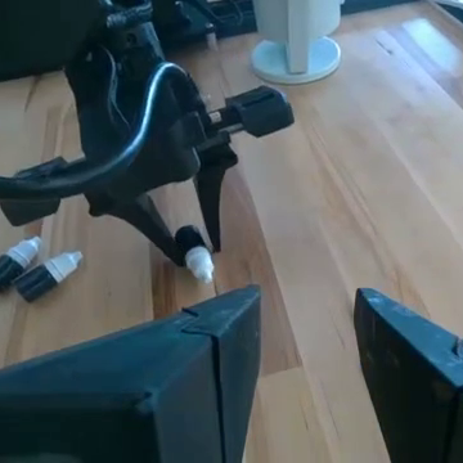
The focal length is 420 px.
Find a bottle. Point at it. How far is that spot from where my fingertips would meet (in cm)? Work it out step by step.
Where the fingertips would meet: at (314, 304), depth: about 10.9 cm
Bottle: at (197, 263), depth: about 29.6 cm
Ahead = object depth - fingertip depth = 29.6 - 10.9 = 18.7 cm
Right of the fingertips: about -6.5 cm
Down from the fingertips: about 0.3 cm
Straight-line distance = sqrt(ahead^2 + right^2 + down^2) = sqrt(18.7^2 + (-6.5)^2 + 0.3^2) = 19.8 cm
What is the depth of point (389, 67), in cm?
47.0
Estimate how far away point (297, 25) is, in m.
0.413
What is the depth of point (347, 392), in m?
0.242
